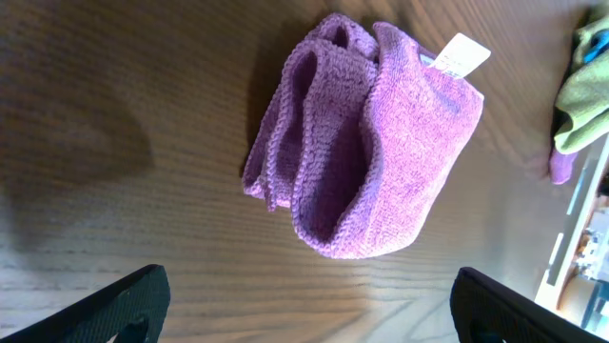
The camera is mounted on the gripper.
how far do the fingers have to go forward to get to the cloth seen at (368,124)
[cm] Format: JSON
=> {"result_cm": 5.3}
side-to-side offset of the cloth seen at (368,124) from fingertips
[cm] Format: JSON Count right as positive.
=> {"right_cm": 2.6}
